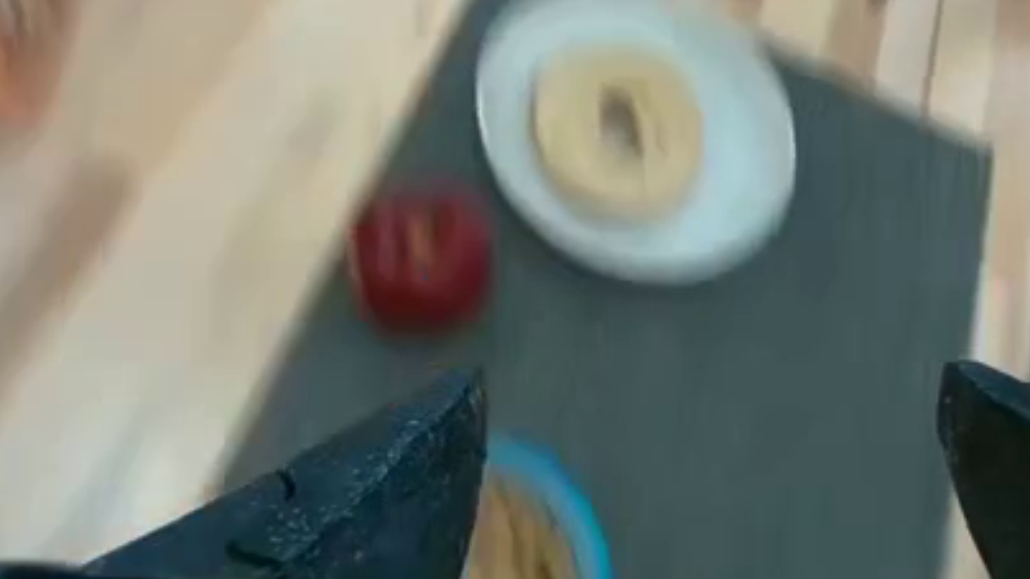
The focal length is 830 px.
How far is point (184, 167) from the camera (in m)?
0.397
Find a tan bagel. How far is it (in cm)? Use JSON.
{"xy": [618, 113], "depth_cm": 46.3}
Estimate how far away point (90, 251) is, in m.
0.370
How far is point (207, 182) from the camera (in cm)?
39.7
